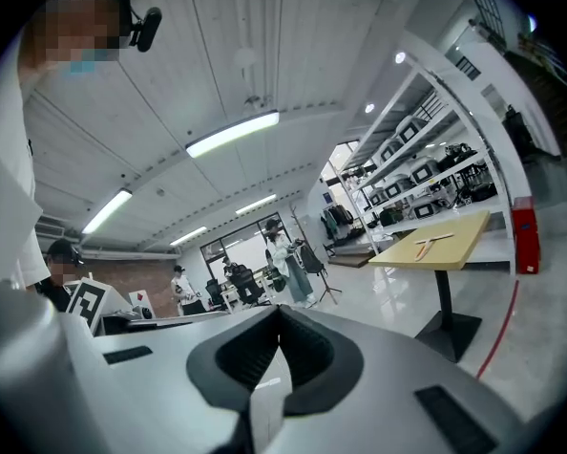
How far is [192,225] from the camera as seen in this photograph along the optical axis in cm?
346.8

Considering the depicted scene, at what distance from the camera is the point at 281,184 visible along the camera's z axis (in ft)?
13.372

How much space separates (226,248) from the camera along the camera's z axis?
4488 mm

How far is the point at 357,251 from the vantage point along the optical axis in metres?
3.463

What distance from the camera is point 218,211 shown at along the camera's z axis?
362.3 centimetres

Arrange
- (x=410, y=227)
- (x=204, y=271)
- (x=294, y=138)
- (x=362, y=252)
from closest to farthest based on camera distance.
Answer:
(x=410, y=227) → (x=294, y=138) → (x=362, y=252) → (x=204, y=271)

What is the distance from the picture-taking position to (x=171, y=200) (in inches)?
94.84

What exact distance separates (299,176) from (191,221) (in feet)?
10.154

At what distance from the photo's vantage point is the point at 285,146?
107.21 inches

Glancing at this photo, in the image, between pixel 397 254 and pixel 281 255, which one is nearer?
pixel 397 254

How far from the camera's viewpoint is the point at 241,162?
2.569 m

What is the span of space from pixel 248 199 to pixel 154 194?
7.323ft

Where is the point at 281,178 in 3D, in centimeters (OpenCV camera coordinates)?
(-6.1, -128.7, 374.4)

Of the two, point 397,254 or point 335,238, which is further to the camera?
point 335,238

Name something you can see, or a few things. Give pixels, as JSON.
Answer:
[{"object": "squeegee", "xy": [430, 243]}]

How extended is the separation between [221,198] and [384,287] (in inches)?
145.53

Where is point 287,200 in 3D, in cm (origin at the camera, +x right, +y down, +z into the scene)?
(15.4, -95.6, 514.3)

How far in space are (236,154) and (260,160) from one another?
0.581 metres
